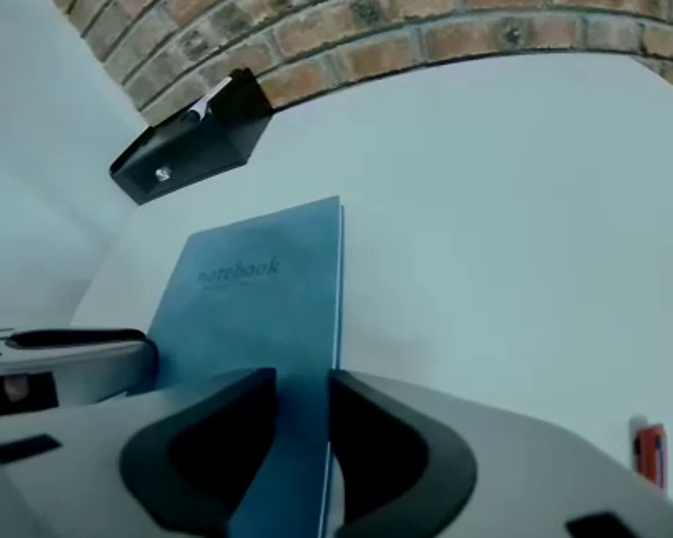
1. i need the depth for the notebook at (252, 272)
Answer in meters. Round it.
0.16
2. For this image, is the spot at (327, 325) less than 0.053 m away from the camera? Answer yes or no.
No.
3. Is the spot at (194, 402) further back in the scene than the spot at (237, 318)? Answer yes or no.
No.
